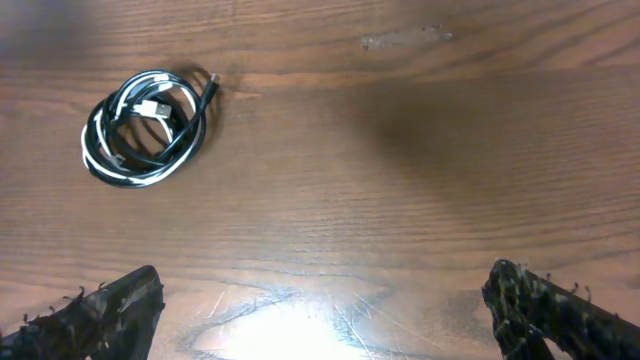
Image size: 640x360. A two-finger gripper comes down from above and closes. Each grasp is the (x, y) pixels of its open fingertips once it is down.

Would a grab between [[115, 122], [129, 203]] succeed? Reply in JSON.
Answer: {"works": false, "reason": "finger_hits_object"}

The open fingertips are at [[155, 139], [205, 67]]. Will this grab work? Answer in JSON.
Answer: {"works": true}

